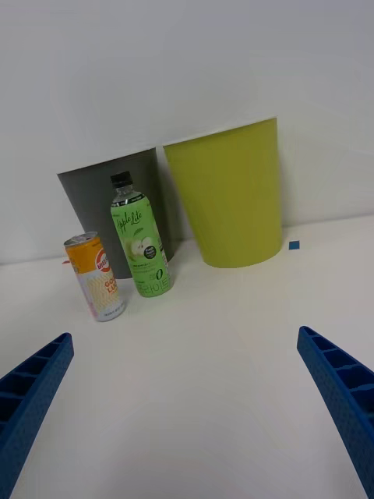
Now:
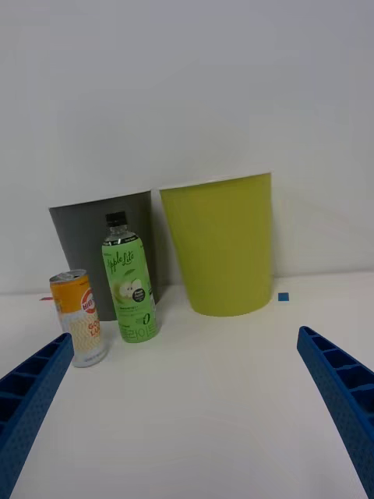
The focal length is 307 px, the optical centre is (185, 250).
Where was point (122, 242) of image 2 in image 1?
[129, 202]
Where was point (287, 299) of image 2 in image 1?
[297, 247]
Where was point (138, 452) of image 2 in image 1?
[155, 391]
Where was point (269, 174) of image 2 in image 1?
[274, 119]
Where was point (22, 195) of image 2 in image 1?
[31, 161]
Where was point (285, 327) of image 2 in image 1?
[294, 275]
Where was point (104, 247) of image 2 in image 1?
[112, 208]
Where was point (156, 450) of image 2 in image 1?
[171, 389]
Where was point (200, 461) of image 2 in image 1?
[210, 397]
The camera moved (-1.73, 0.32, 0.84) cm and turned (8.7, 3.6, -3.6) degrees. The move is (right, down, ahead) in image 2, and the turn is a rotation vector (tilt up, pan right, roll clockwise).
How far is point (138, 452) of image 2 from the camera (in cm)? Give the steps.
Same point in image 1: (155, 391)
Lens distortion: small
Corrected for the turn = (155, 391) rotated by (-8.7, -3.6, 3.6) degrees = (121, 451)
Shift in x = 121 - 138 = -17 px
Pixels from centre = 121 - 185 = -64 px
Depth = (focal length · move right - pixels from centre · move ahead) / shift = (307 · (-1.73) - (-64) · 0.84) / (-17) = (-531.11 - (-53.76)) / (-17) = -477.35 / (-17) = 28.1 cm
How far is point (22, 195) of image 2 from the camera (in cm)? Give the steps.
Same point in image 1: (31, 161)
Lens distortion: small
Corrected for the turn = (31, 161) rotated by (-8.7, -3.6, 3.6) degrees = (16, 198)
Shift in x = 16 - 22 = -6 px, too small to triangulate
Estimated depth ≈ 71.0 cm
